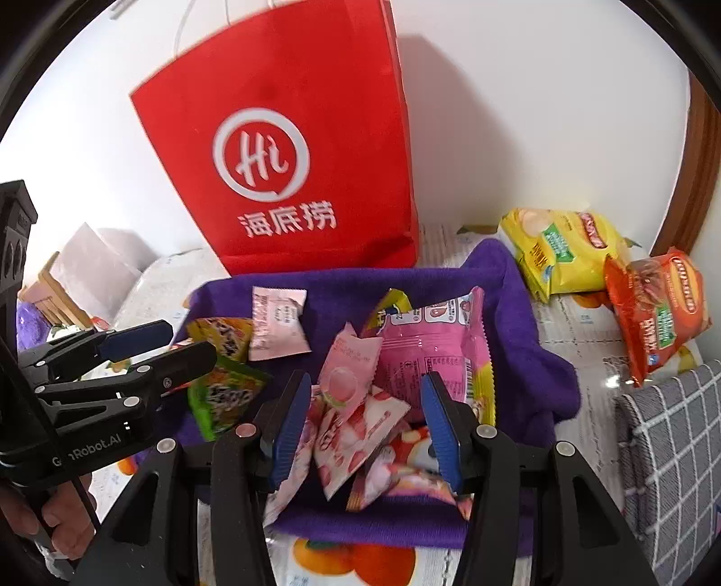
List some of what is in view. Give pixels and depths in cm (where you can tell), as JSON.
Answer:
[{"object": "yellow crisp bag", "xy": [559, 248], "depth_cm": 21.0}, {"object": "large pink packet", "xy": [433, 343], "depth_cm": 17.2}, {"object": "orange crisp bag", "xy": [656, 307]}, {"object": "small pink peach packet", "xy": [349, 374], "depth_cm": 16.8}]

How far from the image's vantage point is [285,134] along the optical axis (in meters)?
0.17

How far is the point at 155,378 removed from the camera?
0.313 feet

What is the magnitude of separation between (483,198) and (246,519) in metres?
0.37

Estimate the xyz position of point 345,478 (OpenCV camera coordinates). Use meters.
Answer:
(-0.011, 0.090, 0.124)

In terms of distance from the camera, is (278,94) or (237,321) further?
(237,321)

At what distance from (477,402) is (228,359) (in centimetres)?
17.4

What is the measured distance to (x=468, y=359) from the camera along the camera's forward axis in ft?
0.54

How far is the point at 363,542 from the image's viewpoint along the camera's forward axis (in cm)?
11.9

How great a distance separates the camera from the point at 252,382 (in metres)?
0.21

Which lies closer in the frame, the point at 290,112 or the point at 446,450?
the point at 446,450

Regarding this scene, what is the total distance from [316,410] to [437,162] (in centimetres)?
28.8

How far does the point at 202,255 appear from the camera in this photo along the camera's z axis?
1.302 feet

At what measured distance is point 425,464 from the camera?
0.12 m

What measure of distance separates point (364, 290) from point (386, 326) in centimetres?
7.4

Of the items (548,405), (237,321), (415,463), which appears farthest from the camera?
(237,321)

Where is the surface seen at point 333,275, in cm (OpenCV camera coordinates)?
(-3.0, -2.9, 25.5)

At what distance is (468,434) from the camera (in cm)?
7.4
